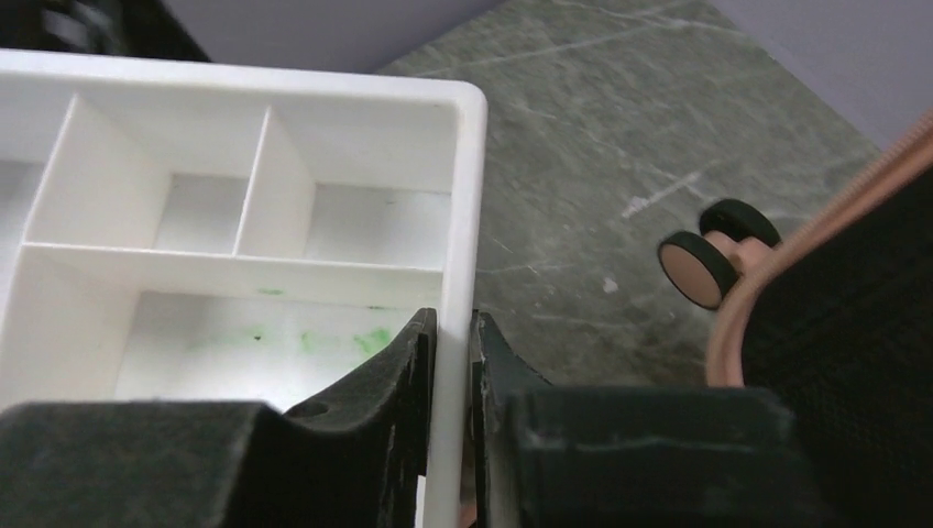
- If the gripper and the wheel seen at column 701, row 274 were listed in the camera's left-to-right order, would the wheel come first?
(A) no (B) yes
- A
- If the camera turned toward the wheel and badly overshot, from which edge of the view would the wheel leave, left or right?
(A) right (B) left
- B
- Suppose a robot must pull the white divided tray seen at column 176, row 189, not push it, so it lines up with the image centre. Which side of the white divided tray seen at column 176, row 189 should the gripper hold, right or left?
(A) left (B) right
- B
